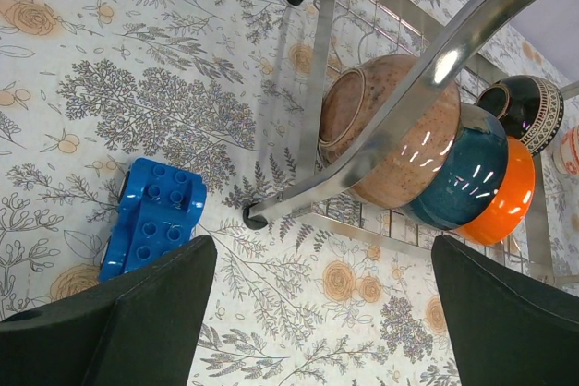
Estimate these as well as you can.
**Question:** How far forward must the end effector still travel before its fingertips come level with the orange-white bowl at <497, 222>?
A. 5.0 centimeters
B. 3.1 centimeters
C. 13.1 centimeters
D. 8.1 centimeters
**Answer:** C

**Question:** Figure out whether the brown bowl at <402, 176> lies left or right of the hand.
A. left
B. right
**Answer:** B

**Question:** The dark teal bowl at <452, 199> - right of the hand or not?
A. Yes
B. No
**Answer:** A

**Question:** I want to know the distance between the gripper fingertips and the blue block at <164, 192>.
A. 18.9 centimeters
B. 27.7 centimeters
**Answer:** A

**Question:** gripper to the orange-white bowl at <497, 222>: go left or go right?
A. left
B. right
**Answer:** B

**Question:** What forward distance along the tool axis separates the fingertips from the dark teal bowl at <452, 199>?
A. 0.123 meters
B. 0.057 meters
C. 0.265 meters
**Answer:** A

